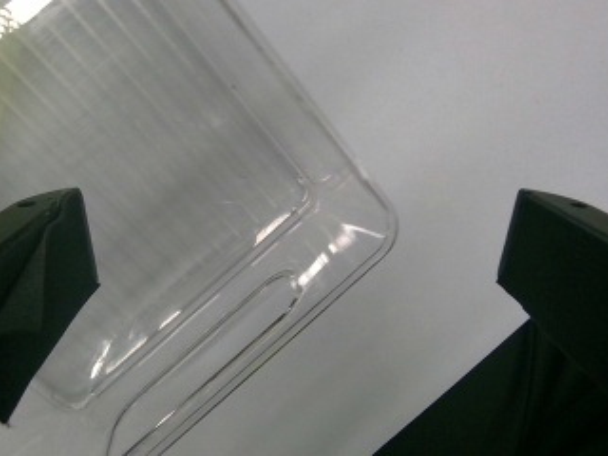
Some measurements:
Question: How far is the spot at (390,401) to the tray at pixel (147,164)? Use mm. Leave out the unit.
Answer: 175

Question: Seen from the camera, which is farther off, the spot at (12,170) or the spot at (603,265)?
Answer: spot at (12,170)

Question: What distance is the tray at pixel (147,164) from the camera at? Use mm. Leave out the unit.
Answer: 168

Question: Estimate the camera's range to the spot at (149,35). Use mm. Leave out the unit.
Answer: 158

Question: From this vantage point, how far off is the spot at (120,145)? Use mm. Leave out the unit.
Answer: 164

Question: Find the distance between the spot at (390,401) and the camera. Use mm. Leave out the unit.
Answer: 227

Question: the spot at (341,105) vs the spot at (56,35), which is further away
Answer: spot at (341,105)

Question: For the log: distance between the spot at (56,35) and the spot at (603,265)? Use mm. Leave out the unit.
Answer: 181

